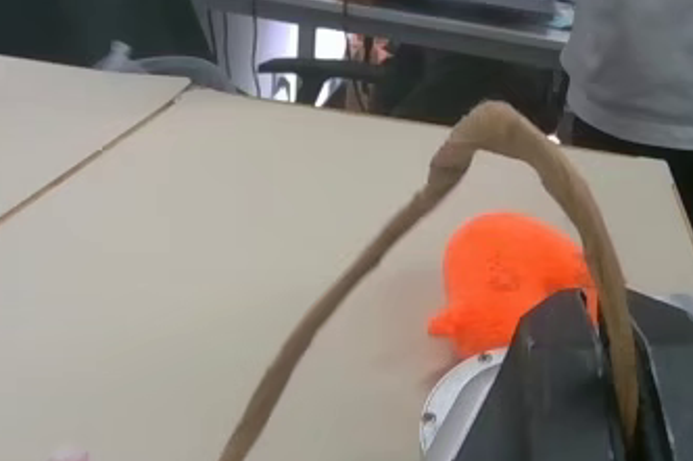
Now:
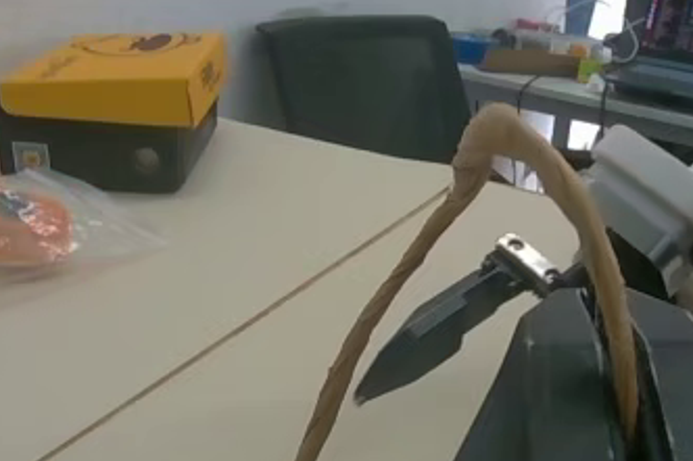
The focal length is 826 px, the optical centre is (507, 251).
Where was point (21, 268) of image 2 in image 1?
out of view
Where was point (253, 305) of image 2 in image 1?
out of view
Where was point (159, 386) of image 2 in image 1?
out of view
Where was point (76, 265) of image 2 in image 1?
out of view
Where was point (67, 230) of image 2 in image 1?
out of view
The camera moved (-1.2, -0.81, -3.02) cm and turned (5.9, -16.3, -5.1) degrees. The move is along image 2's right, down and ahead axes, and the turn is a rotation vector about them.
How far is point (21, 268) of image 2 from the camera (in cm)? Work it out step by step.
In image 1: out of view, so can't triangulate
Depth by eye ≈ 54.3 cm
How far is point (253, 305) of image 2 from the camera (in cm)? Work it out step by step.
In image 1: out of view, so can't triangulate
Depth by eye ≈ 54.2 cm
